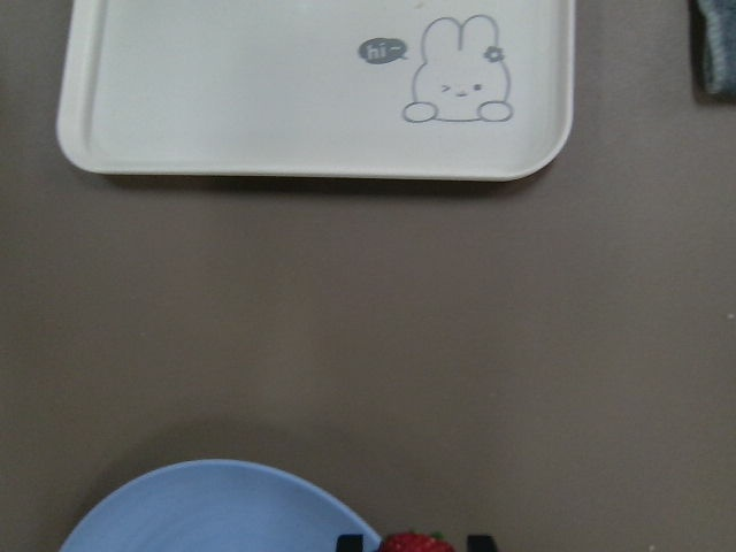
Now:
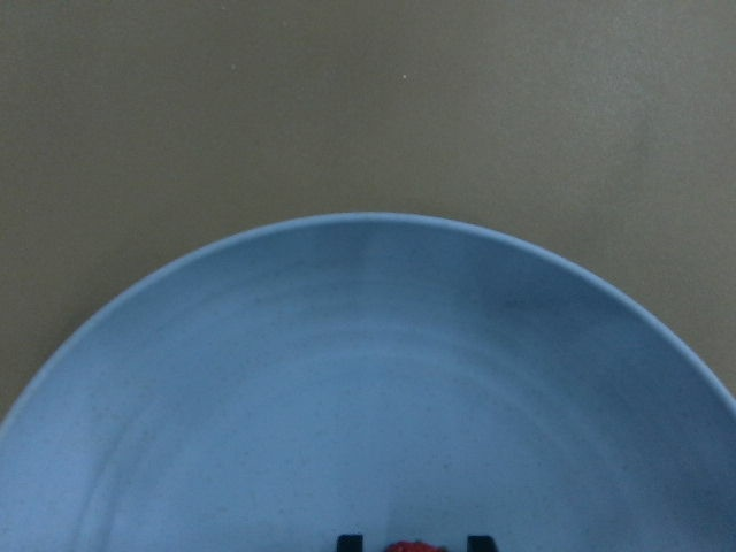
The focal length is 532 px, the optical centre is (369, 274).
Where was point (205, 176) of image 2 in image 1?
[131, 411]
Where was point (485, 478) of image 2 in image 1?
out of view
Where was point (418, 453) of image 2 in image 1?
out of view
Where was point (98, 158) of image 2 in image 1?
[75, 405]
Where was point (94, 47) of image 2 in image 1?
[66, 338]
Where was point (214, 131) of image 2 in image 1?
[133, 383]
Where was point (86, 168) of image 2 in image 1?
[70, 411]
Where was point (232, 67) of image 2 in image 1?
[139, 343]
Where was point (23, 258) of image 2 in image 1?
[44, 466]
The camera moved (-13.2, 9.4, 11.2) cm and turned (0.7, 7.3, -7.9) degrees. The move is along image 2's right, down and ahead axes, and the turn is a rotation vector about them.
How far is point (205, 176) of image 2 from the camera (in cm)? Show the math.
Match in image 1: (131, 411)
Lens distortion: small
Without the rotation = (131, 411) rotated by (-0.7, -7.3, 7.9) degrees = (25, 387)
Parallax in y = 387 - 176 = 211 px
Pixels from centre = 387 - 274 = 113 px
Depth = (focal length * move down - pixels from centre * move ahead) / parallax = (532 * 9.4 - 113 * 11.2) / 211 = (5000.8 - 1265.6) / 211 = 3735.2 / 211 = 17.7 cm
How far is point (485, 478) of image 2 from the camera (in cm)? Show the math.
Match in image 1: out of view, so can't triangulate
Depth by eye ~ 15.6 cm
